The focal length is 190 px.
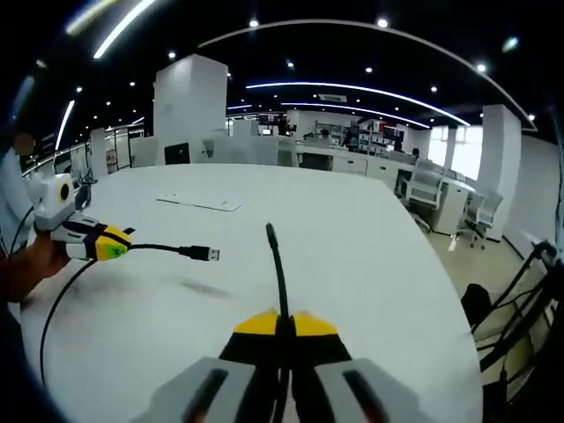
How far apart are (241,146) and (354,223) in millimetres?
976

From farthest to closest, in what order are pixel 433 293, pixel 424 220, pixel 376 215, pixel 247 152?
pixel 424 220 > pixel 247 152 > pixel 376 215 > pixel 433 293

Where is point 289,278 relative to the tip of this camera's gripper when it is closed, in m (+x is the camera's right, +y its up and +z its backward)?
(-0.004, -0.015, -0.102)

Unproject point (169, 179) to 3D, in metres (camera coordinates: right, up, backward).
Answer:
(-0.530, 0.208, -0.724)

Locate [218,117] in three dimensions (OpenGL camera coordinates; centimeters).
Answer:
(-121.1, 198.9, -289.1)

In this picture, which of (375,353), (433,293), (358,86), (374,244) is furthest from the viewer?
(358,86)

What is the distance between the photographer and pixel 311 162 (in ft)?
8.663

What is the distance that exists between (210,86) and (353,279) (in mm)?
3576

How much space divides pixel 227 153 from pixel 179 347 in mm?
1202

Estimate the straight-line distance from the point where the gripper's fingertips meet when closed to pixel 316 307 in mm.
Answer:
76

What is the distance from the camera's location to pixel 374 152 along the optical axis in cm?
465.1

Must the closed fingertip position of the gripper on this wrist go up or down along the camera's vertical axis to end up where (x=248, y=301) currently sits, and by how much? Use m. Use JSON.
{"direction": "down", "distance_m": 0.032}

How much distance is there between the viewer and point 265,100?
5.094 m

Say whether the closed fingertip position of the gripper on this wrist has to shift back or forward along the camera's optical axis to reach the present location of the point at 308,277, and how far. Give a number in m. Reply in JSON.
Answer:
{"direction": "forward", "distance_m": 0.106}

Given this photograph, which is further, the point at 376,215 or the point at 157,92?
the point at 157,92

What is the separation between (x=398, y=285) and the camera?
21.3 centimetres

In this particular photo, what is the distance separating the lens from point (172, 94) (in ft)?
6.874

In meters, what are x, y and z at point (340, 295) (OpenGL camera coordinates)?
(0.068, -0.086, -0.204)

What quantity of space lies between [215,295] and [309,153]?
2.672m

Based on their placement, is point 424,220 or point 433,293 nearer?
point 433,293

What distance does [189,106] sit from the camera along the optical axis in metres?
2.168

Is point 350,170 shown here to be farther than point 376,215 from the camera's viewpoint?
Yes

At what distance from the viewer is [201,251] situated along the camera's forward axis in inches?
7.48

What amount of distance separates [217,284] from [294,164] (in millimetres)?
1268

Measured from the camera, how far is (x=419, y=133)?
4.638 meters

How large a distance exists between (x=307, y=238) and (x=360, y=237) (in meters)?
0.104

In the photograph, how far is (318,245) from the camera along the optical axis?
0.301 meters
